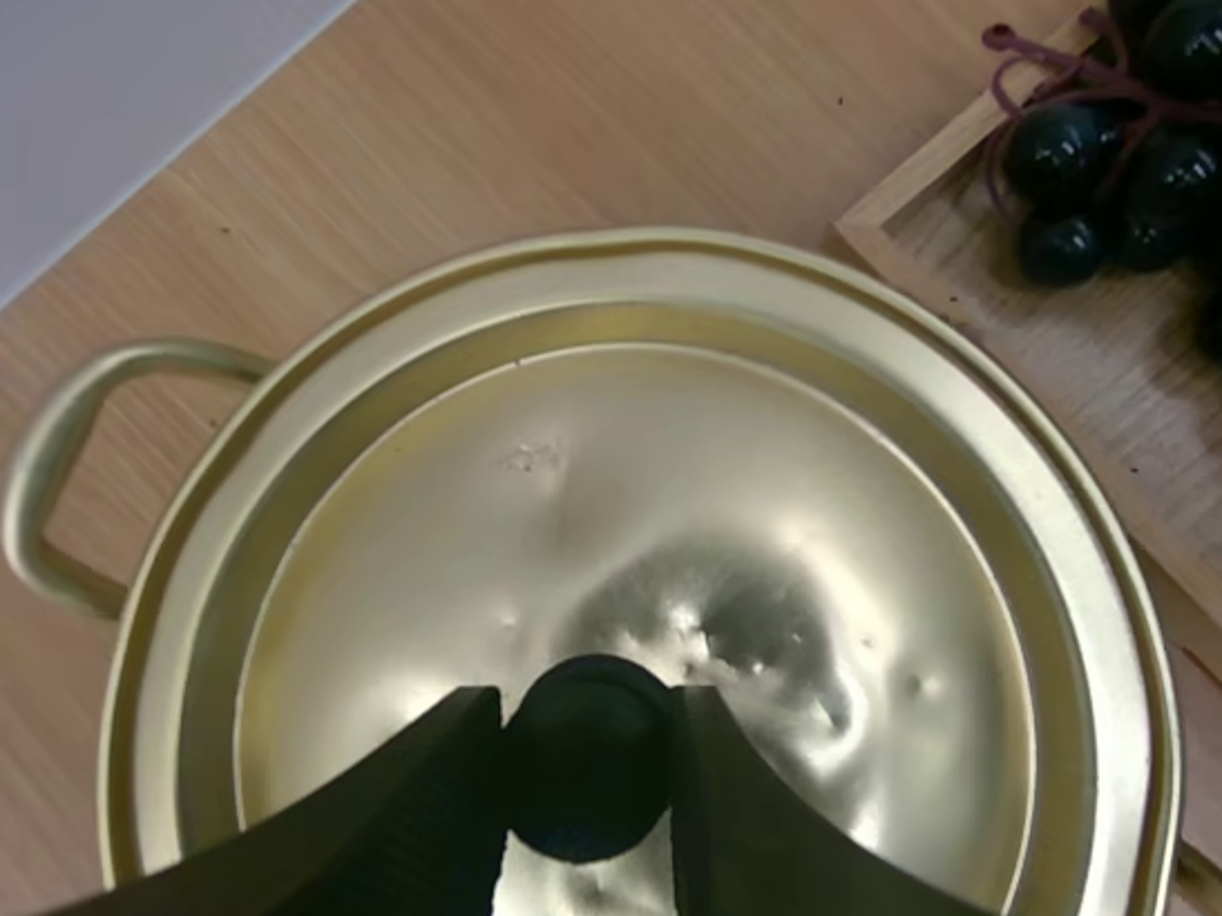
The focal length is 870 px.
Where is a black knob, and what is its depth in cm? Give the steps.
Location: (590, 758)
Opposite edges: (588, 657), (588, 863)
Apparent size = 863 - 657 = 206 px
Actual size ≈ 2.9 cm
Depth = focal length × actual size / apparent size = 870 × 2.9 / 206 = 12.2 cm
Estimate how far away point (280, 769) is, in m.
0.15
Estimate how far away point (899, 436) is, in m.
0.15
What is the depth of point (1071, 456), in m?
0.14
